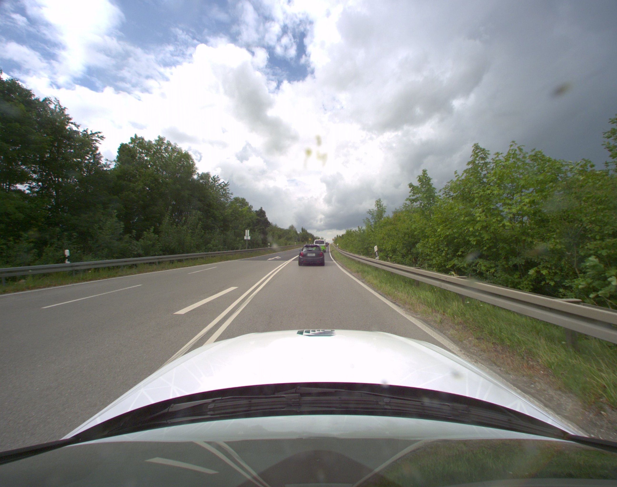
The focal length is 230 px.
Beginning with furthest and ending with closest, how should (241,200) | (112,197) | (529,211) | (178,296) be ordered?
(241,200) > (112,197) > (178,296) > (529,211)

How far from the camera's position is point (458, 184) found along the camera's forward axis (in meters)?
6.21

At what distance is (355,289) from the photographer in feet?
24.1

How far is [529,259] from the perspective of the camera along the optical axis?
513 centimetres

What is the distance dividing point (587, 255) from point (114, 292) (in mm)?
11750

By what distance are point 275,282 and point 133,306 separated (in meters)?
4.38

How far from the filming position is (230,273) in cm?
1199

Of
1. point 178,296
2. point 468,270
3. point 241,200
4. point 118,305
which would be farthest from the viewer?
point 241,200

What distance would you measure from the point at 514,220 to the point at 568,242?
1.47 m

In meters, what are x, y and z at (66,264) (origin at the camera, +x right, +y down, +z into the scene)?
(-12.29, 1.10, 11.52)

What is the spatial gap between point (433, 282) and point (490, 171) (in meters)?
3.24

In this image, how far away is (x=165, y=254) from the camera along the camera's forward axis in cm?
1678

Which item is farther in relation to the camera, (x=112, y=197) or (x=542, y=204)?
(x=112, y=197)

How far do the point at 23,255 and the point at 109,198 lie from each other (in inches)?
304

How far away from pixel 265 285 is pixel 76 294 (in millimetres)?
5979

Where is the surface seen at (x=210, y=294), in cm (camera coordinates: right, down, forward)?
(-310, 157, 696)

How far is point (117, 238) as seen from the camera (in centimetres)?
1413

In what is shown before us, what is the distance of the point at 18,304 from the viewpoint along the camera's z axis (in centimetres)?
617

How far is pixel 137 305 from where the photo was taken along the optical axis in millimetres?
5902

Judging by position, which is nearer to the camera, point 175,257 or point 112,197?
point 175,257

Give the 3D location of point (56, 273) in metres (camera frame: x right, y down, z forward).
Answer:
(-12.28, 1.49, 11.04)

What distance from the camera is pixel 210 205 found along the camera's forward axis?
30934 millimetres
